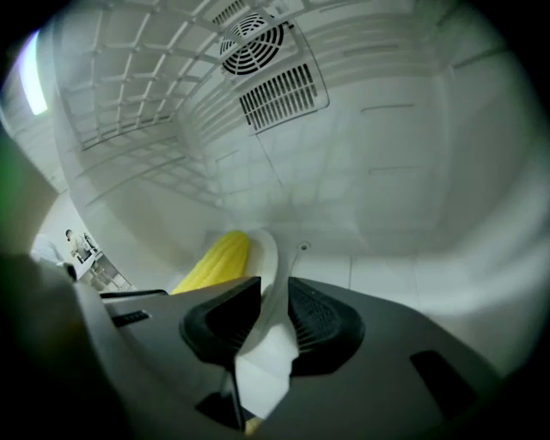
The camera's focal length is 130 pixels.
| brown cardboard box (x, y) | no brown cardboard box in this image |
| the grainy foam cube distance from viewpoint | grainy foam cube not visible |
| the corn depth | 128 mm |
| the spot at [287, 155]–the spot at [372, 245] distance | 144 mm |
